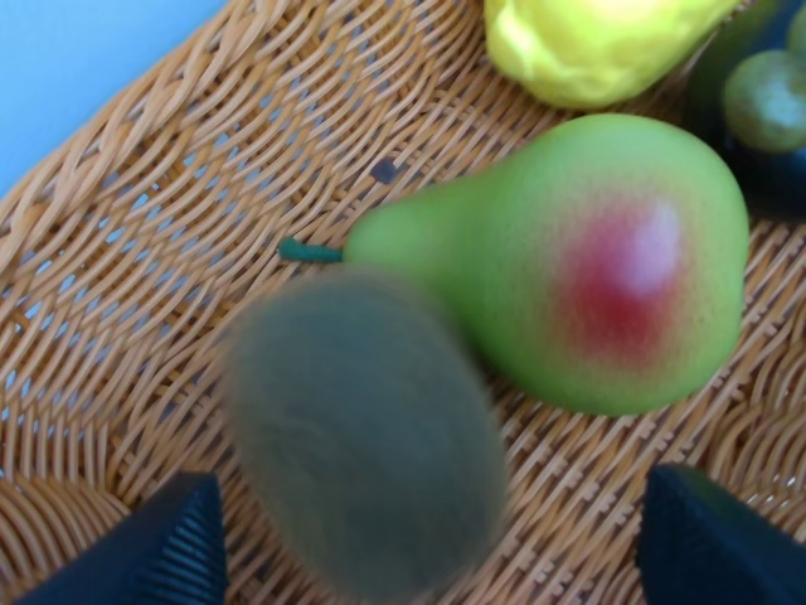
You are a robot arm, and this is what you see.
[request] How much distance separates the camera from the tan basket @ (151, 252)?
[reply] 7.8 inches
[request] I'm aiming for the tan basket @ (151, 252): left or right from here?
[reply] Left
[request] In the approach direction, what's the distance between the fingertips and the kiwi @ (365, 448)?
[reply] 1.2 inches
[request] Relative to the gripper's current aim, how far over and up or down is the pear @ (592, 265)?
[reply] 1.4 inches to the right / 0.8 inches up
[request] Vertical misalignment, gripper frame, to the tan basket @ (151, 252): how much and which way?
[reply] 0.5 inches up
[request] How far away along the pointing direction is the pear @ (592, 265) from the gripper fingertips?
[reply] 1.9 inches
[request] What's the sideways correction so the jaws line up with the kiwi @ (365, 448)?
[reply] 0.5 inches to the left
